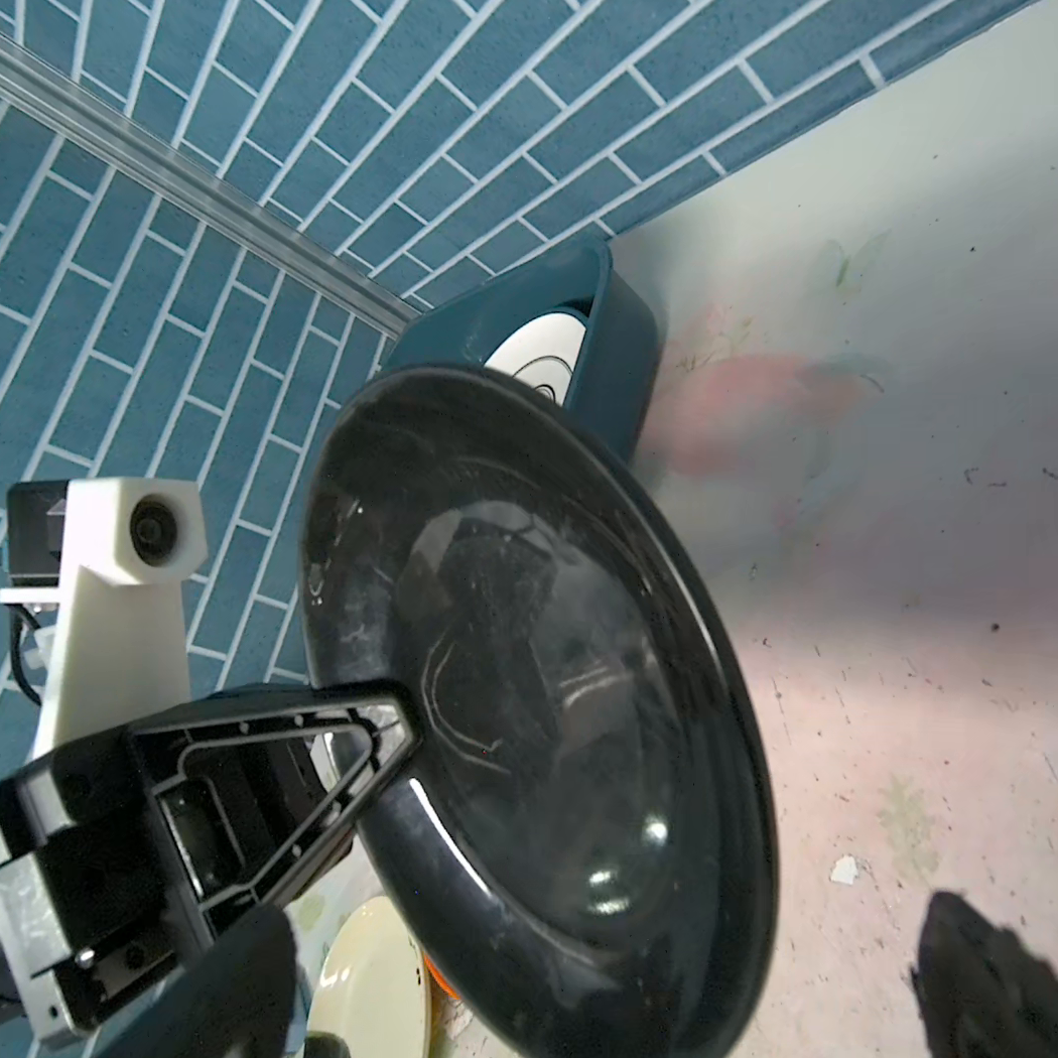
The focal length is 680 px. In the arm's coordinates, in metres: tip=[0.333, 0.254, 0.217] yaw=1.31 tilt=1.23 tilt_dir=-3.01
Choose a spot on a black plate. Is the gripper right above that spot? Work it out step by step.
Black plate: pixel (593, 853)
Spot straight below the gripper: (748, 950)
Offset right in the image ≈ -0.043 m
Offset up in the image ≈ 0.021 m
Image right, in the arm's axes = (cos(yaw), sin(yaw)) = (cos(1.31), sin(1.31)) = (0.258, 0.966)
Image up, in the arm's axes = (-sin(yaw), cos(yaw)) = (-0.966, 0.258)
Move = offset right × image right + offset up × image up = -0.043 × (0.258, 0.966) + 0.021 × (-0.966, 0.258) = (-0.031, -0.036) m
Target = tip + move = (0.333, 0.254) + (-0.031, -0.036) = (0.302, 0.218) m
Length of the move = √((-0.031)² + (-0.036)²) = 0.048 m
Lined up (within 0.02 m)? 0.048 ≥ 0.02, so no
